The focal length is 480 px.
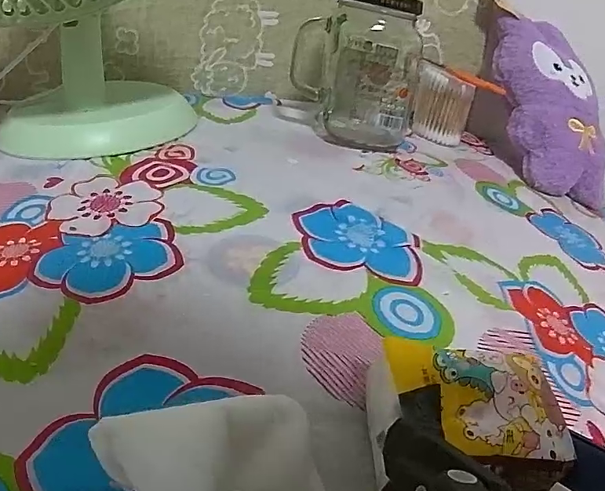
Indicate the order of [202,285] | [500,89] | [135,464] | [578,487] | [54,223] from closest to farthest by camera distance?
[135,464]
[578,487]
[202,285]
[54,223]
[500,89]

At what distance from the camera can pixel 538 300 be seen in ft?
0.872

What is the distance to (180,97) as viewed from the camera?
404 millimetres

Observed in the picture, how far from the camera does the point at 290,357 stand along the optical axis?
0.184 metres

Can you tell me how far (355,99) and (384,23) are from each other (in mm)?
71

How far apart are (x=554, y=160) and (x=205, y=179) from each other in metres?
0.340

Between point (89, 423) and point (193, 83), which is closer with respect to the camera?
point (89, 423)

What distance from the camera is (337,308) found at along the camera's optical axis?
216 millimetres

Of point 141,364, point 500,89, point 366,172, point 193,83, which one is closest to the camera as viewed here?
point 141,364

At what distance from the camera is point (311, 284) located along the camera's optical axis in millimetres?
228

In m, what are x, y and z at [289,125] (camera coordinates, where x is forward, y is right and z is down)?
(0.432, -0.008, -0.109)

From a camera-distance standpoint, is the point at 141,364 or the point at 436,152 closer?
the point at 141,364

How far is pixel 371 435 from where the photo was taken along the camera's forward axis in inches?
5.90

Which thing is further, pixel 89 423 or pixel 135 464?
pixel 89 423

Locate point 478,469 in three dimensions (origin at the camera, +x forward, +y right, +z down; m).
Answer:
(0.097, 0.043, 0.047)

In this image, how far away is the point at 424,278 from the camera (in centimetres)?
25.3

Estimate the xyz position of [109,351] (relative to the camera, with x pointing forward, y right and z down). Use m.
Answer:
(0.170, -0.073, 0.039)

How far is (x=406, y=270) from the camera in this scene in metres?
0.256

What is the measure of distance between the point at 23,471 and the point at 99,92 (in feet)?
1.050

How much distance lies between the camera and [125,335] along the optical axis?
0.179 metres

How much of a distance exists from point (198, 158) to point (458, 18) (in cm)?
36.5

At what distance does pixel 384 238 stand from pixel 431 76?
26.5cm

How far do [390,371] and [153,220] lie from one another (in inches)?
6.35
